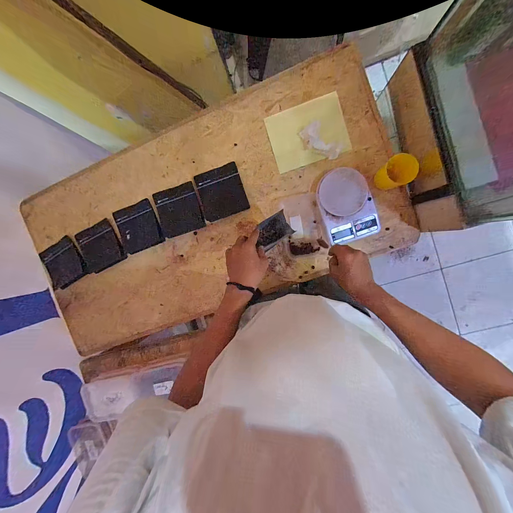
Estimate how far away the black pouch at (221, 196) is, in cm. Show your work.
Edge pixels: (212, 169), (228, 216)
Real span ≈ 15.0 cm
Span in the image = sqrt((228 - 212)^2 + (216 - 169)^2) = 50 px
Focal length ≈ 220 px
Distance = focal length * real span / span in the image = 220 * 15.0 / 50 = 66.0 cm
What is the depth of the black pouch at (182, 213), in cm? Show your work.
Edge pixels: (171, 188), (186, 233)
Real span ≈ 14.9 cm
Span in the image = sqrt((186 - 171)^2 + (233 - 188)^2) = 47 px
Distance = focal length * real span / span in the image = 220 * 14.9 / 47 = 69.7 cm
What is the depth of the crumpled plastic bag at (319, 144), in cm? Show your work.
Edge pixels: (304, 127), (334, 158)
Real span ≈ 12.1 cm
Span in the image = sqrt((334 - 304)^2 + (158 - 127)^2) = 43 px
Distance = focal length * real span / span in the image = 220 * 12.1 / 43 = 61.9 cm
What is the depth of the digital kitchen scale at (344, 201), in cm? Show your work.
Edge pixels: (335, 168), (356, 240)
Real span ≈ 20.7 cm
Span in the image = sqrt((356 - 335)^2 + (240 - 168)^2) = 75 px
Distance = focal length * real span / span in the image = 220 * 20.7 / 75 = 60.7 cm
